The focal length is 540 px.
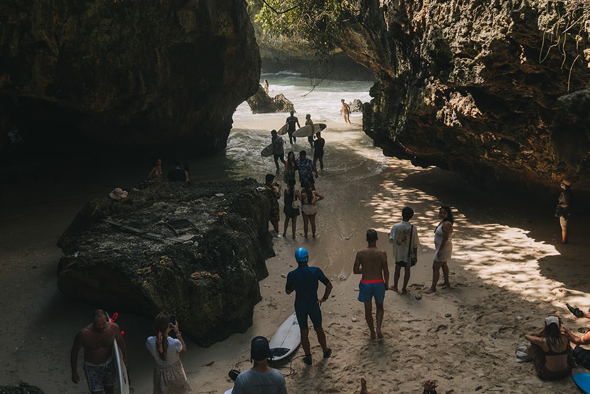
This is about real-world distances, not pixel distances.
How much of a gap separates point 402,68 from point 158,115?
22.2 ft

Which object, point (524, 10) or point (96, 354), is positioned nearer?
point (96, 354)

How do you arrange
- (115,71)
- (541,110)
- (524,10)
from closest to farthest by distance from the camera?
1. (524,10)
2. (541,110)
3. (115,71)

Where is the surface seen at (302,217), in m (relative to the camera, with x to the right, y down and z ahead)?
(0.16, 0.43, 11.54)

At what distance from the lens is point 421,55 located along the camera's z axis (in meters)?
11.5

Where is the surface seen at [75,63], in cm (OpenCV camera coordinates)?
(-465, -284, 1187)

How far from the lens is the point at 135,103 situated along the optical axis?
14124mm

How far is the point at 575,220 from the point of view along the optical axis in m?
10.4

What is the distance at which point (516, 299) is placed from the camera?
7.81m

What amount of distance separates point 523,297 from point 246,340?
4046mm

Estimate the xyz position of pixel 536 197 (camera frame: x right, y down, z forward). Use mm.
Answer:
(5289, 21, 11613)

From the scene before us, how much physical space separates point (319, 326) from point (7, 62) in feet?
25.9

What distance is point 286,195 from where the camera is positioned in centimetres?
1077

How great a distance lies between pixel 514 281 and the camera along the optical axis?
8425mm

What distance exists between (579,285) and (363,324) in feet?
11.2

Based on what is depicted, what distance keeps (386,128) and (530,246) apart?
544cm

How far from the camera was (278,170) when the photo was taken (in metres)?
16.5

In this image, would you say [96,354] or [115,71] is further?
[115,71]

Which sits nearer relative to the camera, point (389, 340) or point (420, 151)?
point (389, 340)

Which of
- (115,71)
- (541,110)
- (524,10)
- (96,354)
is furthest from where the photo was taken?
(115,71)

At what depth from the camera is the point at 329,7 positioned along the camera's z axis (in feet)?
51.2

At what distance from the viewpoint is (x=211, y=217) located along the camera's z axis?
8.71m

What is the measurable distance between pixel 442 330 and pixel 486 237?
3.91 m
